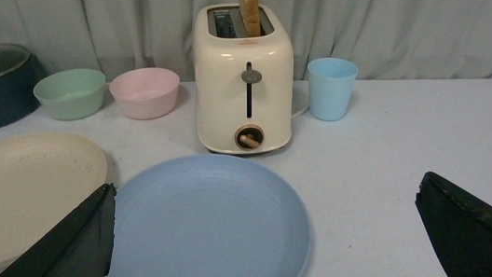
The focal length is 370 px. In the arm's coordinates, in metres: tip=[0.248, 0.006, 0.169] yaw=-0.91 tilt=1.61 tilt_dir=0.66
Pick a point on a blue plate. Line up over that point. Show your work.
Blue plate: at (208, 238)
Going straight down, the gripper lands: below the picture
Gap right in the picture ≈ -0.030 m
Gap up in the picture ≈ 0.206 m
Picture right, in the arm's axes = (cos(yaw), sin(yaw)) = (cos(-0.91), sin(-0.91)) = (0.614, -0.790)
Picture up, in the arm's axes = (-sin(yaw), cos(yaw)) = (0.790, 0.614)
Move = gap right × picture right + gap up × picture up = -0.030 × (0.614, -0.790) + 0.206 × (0.790, 0.614) = (0.144, 0.150) m
Goal = tip + move = (0.248, 0.006) + (0.144, 0.150) = (0.392, 0.156) m
Length of the move = √(0.144² + 0.150²) = 0.208 m
Lined up before moving (within 0.02 m)? 0.208 ≥ 0.02, so no
